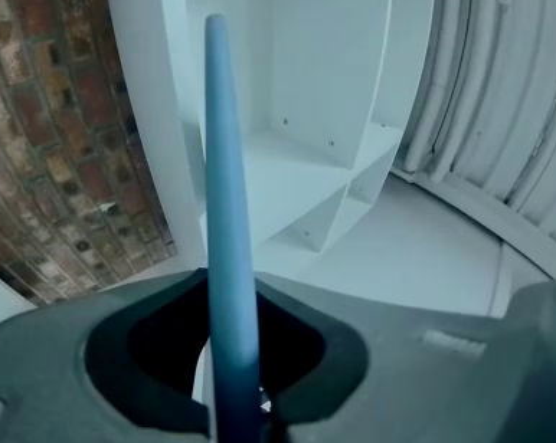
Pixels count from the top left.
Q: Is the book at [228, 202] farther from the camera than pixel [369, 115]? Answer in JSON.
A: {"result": false}
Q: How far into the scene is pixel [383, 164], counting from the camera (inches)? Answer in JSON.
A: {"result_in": 26.8}
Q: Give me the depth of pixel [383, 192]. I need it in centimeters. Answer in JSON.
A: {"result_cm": 139.0}
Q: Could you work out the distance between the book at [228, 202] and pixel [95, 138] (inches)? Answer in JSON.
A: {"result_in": 15.8}
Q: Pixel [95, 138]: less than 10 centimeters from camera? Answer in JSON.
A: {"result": false}
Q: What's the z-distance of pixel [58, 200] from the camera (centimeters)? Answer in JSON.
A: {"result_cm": 31.1}
